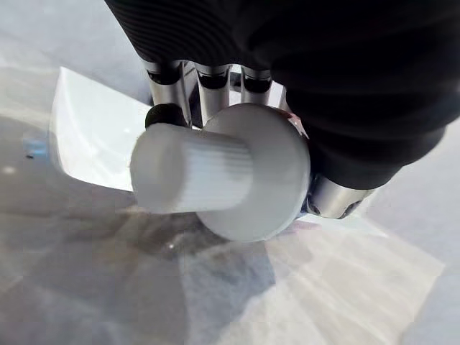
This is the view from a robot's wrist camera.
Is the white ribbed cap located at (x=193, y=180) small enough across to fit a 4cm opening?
yes
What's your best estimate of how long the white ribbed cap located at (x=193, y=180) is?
4.7cm
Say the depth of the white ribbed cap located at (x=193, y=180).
6.0cm
